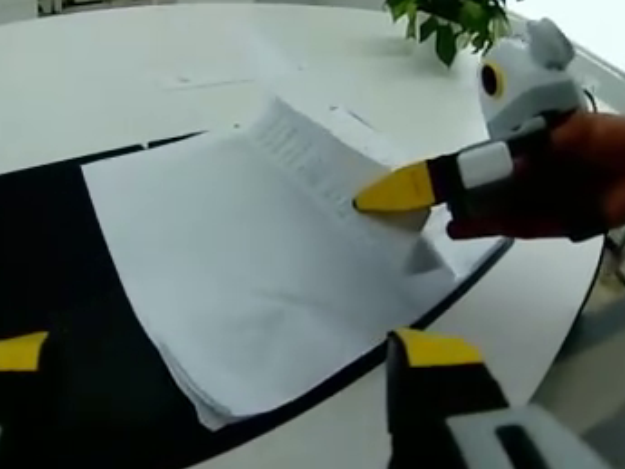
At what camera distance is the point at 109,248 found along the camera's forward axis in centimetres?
27.3

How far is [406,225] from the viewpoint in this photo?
0.787ft

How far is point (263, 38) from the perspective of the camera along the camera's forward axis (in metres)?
0.768

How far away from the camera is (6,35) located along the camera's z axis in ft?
1.882

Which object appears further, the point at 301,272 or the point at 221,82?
the point at 221,82

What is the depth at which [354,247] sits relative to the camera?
0.334m

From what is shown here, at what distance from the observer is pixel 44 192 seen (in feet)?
0.965

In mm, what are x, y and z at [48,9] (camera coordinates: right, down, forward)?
(-2966, -2540, 3029)

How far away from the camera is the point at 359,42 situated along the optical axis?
0.912m

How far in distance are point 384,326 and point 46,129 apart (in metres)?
0.425

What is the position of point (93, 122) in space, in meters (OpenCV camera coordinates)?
(-0.266, -0.133, 0.396)

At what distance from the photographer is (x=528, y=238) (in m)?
0.238

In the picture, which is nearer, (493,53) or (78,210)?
(493,53)

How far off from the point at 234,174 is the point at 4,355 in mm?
313

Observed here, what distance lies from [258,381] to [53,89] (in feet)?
1.642

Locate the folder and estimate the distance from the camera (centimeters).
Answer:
(48, 276), 23.8 centimeters

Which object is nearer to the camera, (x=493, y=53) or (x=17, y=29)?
(x=493, y=53)

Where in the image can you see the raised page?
(317, 149)

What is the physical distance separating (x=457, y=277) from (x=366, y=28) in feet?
3.348
